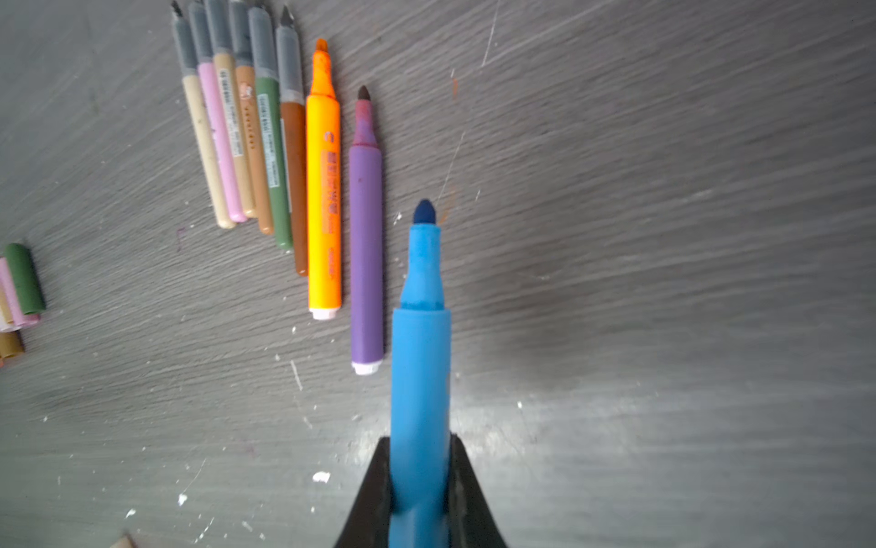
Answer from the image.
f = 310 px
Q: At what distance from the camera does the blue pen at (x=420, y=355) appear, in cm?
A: Depth: 7 centimetres.
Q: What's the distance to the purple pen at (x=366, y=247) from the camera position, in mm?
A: It's roughly 140 millimetres from the lens.
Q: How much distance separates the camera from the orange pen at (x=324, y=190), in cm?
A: Roughly 14 centimetres from the viewpoint.
